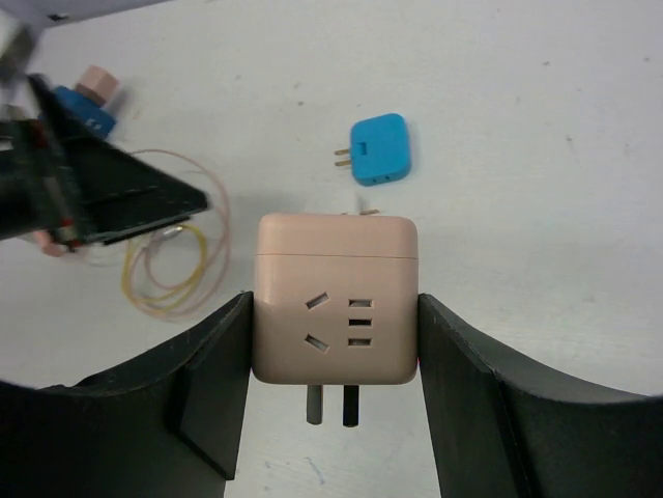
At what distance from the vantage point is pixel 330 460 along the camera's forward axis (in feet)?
1.072

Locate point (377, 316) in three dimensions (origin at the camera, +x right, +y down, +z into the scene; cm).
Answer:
(1.2, 2.0, 13.4)

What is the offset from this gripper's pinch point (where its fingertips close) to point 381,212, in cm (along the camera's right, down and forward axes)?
(4.0, -5.8, 22.9)

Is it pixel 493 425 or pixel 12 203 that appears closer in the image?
pixel 493 425

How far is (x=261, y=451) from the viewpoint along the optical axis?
0.349 metres

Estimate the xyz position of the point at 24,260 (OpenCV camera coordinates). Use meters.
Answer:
(-0.425, 0.007, 0.541)

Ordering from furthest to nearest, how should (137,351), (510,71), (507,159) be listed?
1. (137,351)
2. (510,71)
3. (507,159)

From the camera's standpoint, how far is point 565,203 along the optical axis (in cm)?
32.4

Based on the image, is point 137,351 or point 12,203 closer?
point 12,203

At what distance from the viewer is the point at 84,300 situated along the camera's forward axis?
1.573ft

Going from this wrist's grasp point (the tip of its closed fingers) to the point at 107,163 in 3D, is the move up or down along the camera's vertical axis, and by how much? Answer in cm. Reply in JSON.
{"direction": "up", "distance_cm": 7.5}

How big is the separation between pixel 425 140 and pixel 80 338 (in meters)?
0.437

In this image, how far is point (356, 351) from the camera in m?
0.134

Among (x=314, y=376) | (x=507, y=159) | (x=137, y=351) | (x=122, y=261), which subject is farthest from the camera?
(x=122, y=261)

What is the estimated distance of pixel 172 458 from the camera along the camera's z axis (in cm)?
7.7

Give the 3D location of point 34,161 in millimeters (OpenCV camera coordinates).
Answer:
(-187, -58, 247)

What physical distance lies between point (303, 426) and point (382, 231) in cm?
26.0

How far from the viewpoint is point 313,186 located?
0.413 meters

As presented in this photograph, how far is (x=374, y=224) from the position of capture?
137 mm

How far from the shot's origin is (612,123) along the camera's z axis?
329 mm

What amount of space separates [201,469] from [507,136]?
355mm

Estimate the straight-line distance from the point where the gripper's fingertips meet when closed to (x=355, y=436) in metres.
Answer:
0.218

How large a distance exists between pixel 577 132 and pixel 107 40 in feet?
2.238

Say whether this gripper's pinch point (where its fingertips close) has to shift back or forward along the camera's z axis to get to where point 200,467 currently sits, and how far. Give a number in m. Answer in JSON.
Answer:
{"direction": "back", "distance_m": 0.057}

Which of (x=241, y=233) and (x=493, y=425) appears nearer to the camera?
(x=493, y=425)

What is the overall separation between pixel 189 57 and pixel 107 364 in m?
0.406

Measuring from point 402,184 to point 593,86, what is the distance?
0.180m
